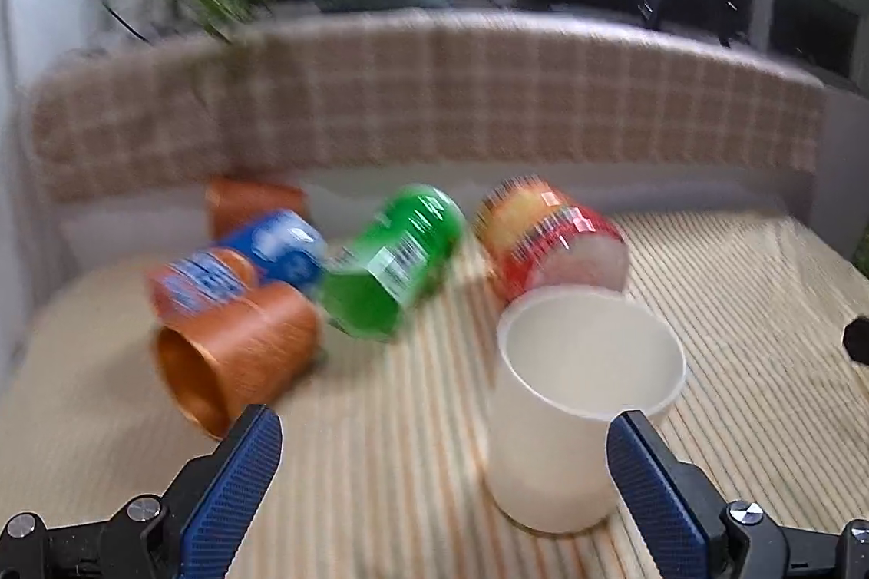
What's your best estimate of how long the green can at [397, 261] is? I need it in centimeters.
12.7 centimeters
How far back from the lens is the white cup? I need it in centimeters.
20.8 centimeters
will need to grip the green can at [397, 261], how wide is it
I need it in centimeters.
5.9 centimeters
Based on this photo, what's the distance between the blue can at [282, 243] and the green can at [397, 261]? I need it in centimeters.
8.3 centimeters
